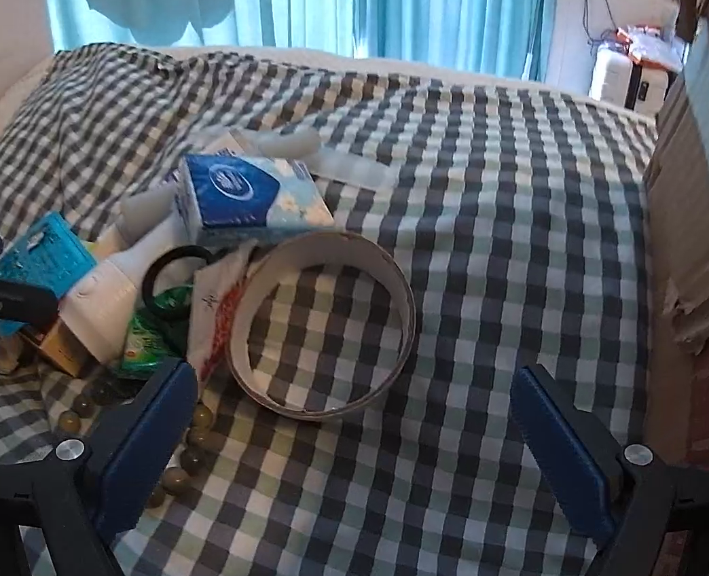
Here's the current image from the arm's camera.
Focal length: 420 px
From the lens, the point at 252,536 is about 141mm away.
The point at 213,507 is at a depth of 144mm.
Looking at the point at 267,414 and the point at 417,7, the camera sits closer to the point at 267,414.
The distance from the camera to the point at 524,325 comes out to 177mm.
As far as I can tell, the point at 71,103 is 306mm from the camera.
Looking through the camera, the point at 475,35 is about 1683mm away.
Measured in 3D, the distance from the point at 524,325 to the point at 252,536 is 145mm.
